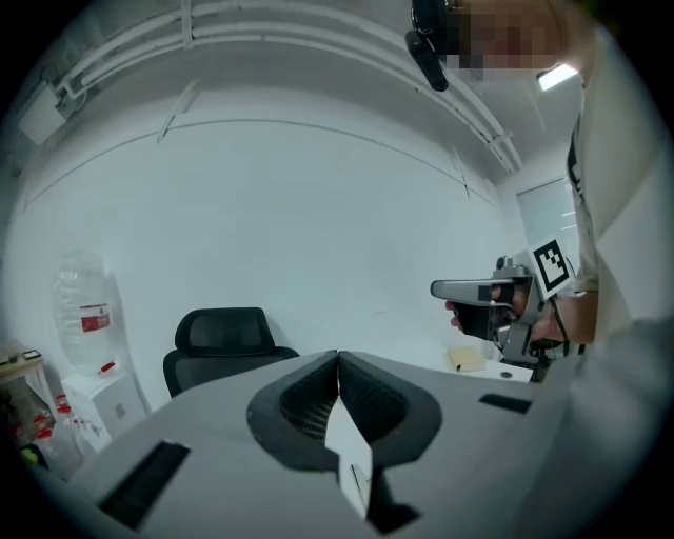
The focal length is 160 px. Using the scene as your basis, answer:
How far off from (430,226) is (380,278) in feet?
2.002

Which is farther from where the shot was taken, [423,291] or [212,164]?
[423,291]

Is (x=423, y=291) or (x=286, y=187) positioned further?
(x=423, y=291)

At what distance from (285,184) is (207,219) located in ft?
1.379

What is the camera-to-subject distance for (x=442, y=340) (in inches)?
40.09

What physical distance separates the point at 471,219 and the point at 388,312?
1422 millimetres

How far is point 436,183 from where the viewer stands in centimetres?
117.1

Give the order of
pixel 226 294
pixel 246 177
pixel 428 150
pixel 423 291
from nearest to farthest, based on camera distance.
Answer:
pixel 226 294
pixel 246 177
pixel 423 291
pixel 428 150

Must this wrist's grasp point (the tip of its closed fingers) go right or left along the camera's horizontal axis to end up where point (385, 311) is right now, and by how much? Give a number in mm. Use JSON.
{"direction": "right", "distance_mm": 267}

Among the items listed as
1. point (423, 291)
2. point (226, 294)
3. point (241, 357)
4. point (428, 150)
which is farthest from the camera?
point (428, 150)

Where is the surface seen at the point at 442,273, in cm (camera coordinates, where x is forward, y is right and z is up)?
(106.5, 78.8, -1.9)

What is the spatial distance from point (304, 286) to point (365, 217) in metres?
0.518

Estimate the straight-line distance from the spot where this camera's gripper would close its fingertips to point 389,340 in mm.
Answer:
876

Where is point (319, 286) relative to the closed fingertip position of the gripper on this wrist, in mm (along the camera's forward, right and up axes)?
(649, -94, -25)

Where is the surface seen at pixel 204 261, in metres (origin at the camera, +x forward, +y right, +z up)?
(0.593, -0.595, 0.041)

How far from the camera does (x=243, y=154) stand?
2.221 ft

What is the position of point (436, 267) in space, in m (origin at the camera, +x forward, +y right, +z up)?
(1.047, 0.718, 0.020)

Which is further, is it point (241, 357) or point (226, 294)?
point (226, 294)

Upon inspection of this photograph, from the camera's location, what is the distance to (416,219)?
1.022 meters

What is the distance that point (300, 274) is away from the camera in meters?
0.734

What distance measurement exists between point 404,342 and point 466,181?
1.861 metres

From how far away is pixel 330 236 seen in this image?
2.620ft

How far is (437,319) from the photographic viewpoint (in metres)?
1.008

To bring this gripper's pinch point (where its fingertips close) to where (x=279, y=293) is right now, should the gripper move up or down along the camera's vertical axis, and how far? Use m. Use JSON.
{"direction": "down", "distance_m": 0.049}

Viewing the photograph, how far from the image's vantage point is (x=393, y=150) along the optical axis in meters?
1.037

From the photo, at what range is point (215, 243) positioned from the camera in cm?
61.5

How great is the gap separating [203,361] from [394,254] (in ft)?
3.527
